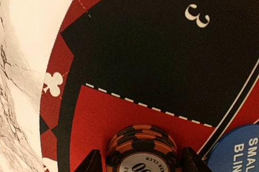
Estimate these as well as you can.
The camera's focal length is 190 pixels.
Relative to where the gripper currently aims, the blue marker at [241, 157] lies 5.9 centimeters to the right and 0.2 centimeters down.
